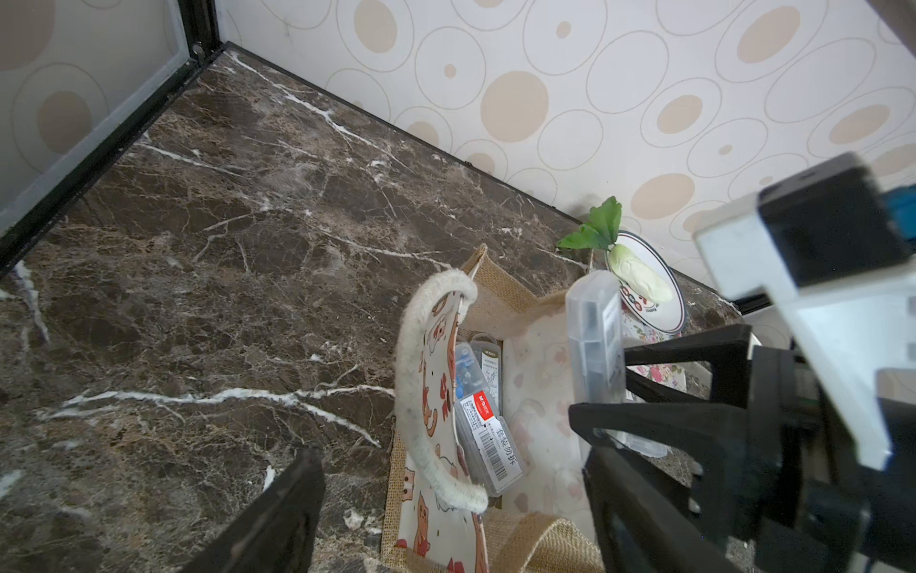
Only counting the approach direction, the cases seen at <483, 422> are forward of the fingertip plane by 14.8 cm.
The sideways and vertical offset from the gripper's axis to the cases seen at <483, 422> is 2.7 cm right and 15.0 cm down.
